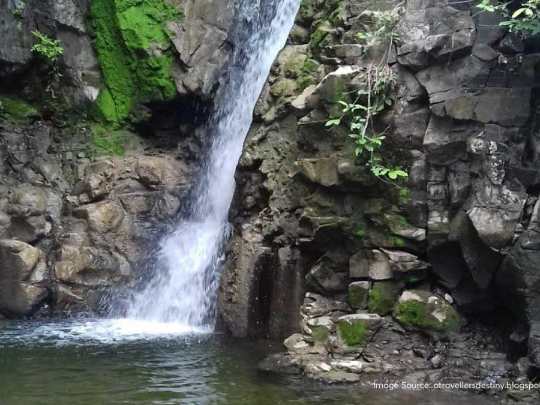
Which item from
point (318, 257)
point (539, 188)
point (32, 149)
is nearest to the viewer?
point (539, 188)

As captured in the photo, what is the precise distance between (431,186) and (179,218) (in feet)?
18.6

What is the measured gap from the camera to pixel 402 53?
769 centimetres

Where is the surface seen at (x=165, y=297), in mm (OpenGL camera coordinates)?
(-1833, -1670, -10084)

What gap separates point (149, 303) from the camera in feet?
33.3

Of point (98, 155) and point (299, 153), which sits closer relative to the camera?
point (299, 153)

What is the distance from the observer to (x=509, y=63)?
22.9 ft

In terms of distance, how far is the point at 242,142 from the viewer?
11.2 metres

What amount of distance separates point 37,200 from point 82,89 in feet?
9.32

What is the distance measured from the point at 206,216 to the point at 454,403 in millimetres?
6336

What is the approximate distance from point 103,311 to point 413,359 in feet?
18.6

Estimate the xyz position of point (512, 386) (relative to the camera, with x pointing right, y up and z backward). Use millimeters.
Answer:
(2673, -2034, -6362)

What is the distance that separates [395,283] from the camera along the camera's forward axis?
7.63m

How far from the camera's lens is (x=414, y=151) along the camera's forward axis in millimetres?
7568

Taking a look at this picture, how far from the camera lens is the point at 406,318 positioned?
7377 millimetres

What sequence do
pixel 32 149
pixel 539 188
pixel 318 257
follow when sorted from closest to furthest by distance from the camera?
pixel 539 188, pixel 318 257, pixel 32 149

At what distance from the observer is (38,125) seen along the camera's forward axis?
11917 millimetres

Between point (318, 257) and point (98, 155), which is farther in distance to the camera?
point (98, 155)

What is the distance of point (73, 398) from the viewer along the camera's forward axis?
6.08 metres

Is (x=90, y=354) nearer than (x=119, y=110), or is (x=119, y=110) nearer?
(x=90, y=354)

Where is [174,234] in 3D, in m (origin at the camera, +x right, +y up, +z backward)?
(-1.85, -0.62, -11.19)

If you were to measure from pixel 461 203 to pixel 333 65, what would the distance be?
9.59ft

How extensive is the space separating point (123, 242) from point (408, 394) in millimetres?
6497
